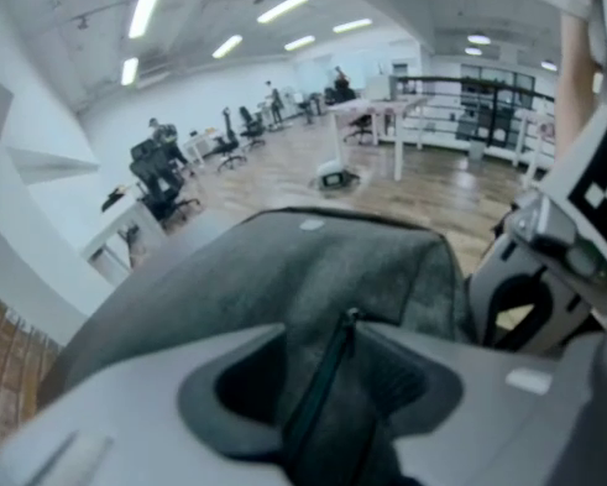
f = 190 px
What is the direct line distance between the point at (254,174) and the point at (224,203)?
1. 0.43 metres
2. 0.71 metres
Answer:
2.
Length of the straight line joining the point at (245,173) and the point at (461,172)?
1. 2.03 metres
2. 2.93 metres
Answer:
2.
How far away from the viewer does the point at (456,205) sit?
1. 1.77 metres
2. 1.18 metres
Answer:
2.
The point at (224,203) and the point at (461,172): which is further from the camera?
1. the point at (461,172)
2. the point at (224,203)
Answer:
2.
